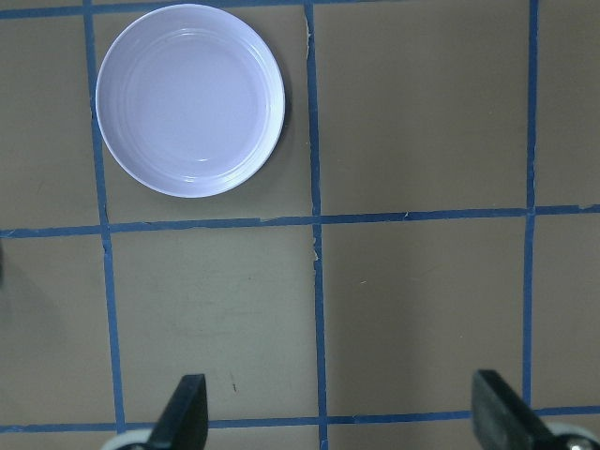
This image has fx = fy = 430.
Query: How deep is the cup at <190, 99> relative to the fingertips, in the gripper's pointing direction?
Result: ~34 centimetres
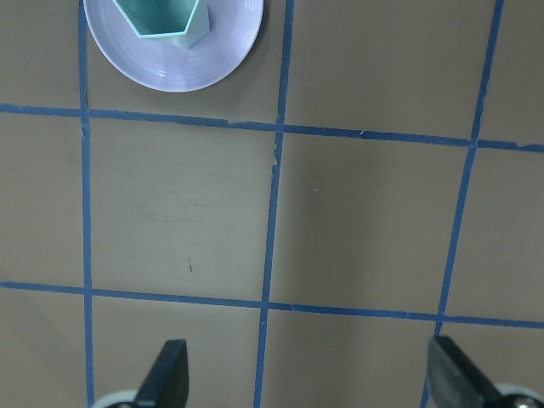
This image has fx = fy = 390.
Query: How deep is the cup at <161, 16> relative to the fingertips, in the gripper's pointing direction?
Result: ~33 centimetres
